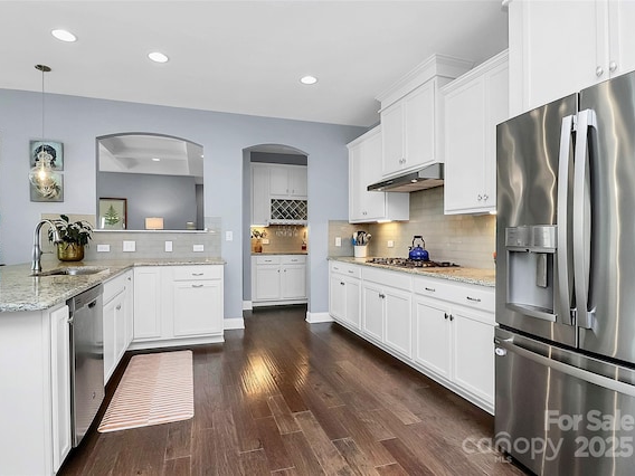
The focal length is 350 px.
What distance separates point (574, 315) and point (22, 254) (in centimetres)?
468

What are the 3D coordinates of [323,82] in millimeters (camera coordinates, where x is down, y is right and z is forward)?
(-1548, 56, 3458)

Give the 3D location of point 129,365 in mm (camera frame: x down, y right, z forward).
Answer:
(1132, -1667, 2998)

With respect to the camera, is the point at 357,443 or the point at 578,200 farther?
the point at 357,443

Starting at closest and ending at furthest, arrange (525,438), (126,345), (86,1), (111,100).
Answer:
(525,438), (86,1), (126,345), (111,100)

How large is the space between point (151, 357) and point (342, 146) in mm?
3440

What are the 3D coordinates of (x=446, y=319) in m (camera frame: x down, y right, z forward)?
(0.58, 0.92, 2.54)

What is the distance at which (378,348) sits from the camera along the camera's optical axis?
3615 mm

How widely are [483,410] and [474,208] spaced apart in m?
1.39

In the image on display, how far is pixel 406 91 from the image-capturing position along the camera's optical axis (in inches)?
133

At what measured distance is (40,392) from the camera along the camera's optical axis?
55.3 inches

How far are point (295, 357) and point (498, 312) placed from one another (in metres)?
1.98

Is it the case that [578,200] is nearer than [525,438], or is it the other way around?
[578,200]

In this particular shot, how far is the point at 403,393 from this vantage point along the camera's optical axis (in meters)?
2.57

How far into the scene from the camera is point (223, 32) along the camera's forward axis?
260 cm

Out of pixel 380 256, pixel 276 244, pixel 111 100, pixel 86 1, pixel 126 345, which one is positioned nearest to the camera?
pixel 86 1

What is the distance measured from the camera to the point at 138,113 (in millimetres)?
3907

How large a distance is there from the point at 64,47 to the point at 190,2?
1.31 metres

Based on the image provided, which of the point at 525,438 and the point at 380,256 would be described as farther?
the point at 380,256

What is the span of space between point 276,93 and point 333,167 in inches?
54.5

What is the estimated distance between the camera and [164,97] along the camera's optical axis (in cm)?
377

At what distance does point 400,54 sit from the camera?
296 cm

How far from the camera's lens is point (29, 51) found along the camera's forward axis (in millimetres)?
2804
